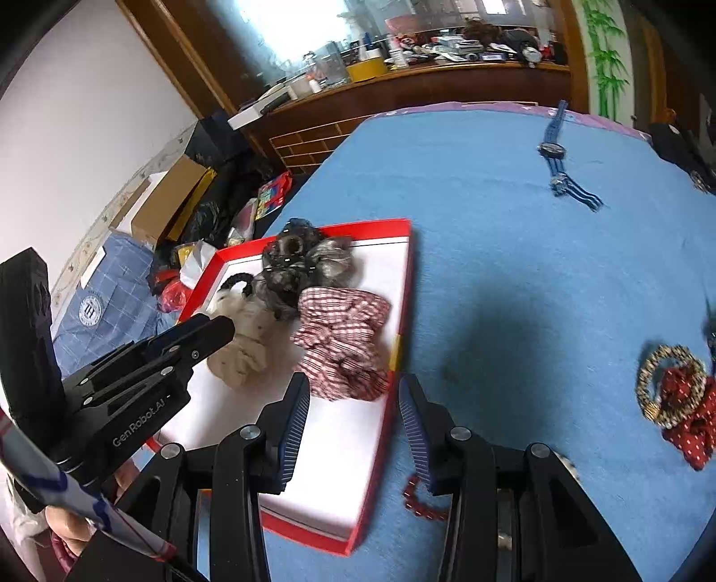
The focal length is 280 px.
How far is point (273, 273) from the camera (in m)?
0.23
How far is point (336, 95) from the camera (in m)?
0.63
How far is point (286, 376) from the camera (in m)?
0.22
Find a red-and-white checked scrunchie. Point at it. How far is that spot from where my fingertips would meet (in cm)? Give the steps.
Where the fingertips would meet: pixel (355, 384), depth ≈ 12.9 cm
Red-and-white checked scrunchie: pixel (341, 322), depth ≈ 19.3 cm
Ahead = object depth − fingertip depth = 19.3 − 12.9 = 6.4 cm
Right of the fingertips ≈ -0.9 cm
Down from the fingertips ≈ -2.7 cm
Distance = √(ahead² + right² + down²) = √(6.4² + (-0.9)² + (-2.7)²) = 7.0 cm
